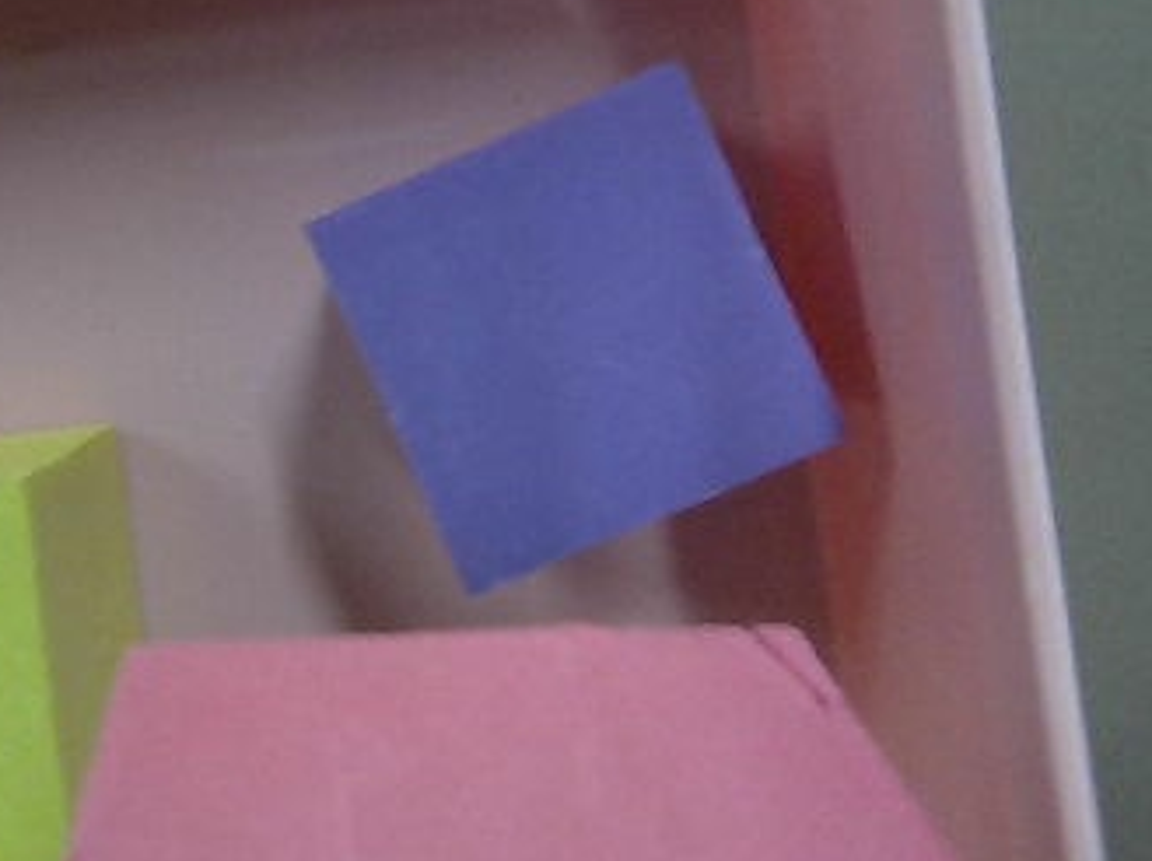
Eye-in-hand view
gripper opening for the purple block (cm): 6.0
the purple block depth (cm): 23.8
